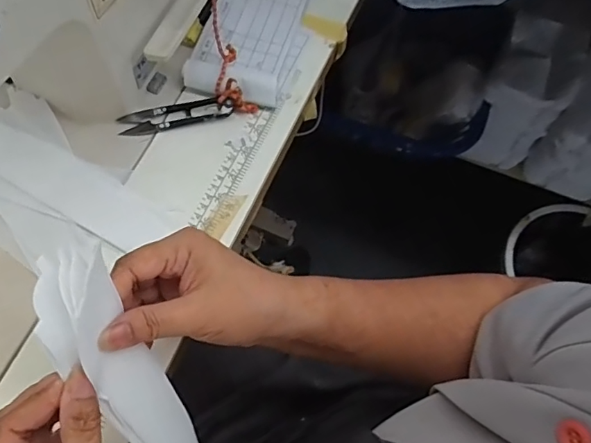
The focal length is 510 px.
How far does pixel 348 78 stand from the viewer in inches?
39.38

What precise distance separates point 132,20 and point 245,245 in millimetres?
284

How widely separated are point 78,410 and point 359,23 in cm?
85.3

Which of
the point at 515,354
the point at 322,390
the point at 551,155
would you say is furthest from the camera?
the point at 551,155

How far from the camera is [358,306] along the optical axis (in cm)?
35.0

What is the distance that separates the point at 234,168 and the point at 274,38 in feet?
0.465

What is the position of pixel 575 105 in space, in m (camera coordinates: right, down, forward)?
(0.432, -0.182, 0.846)

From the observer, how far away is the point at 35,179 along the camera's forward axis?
40.6 cm

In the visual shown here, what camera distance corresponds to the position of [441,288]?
1.264ft

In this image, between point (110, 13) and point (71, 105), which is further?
point (71, 105)

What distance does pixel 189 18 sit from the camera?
40.5 cm

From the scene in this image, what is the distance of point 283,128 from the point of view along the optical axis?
454 mm

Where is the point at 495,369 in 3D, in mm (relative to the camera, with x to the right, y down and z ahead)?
(123, 93, 333)

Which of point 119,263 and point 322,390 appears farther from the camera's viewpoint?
point 322,390

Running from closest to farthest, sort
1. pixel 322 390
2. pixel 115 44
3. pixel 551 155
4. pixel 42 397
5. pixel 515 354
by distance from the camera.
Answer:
pixel 42 397
pixel 515 354
pixel 115 44
pixel 322 390
pixel 551 155

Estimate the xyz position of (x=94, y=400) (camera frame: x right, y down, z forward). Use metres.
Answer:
(-0.110, 0.097, 0.265)

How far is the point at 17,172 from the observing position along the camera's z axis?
405mm

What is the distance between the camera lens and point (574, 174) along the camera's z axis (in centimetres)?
94.3

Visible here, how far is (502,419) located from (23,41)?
33.0cm

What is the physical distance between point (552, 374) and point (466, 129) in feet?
2.310

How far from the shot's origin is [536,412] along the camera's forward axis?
24.6 cm

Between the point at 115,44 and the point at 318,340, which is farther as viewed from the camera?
the point at 115,44

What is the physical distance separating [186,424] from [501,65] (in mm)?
824
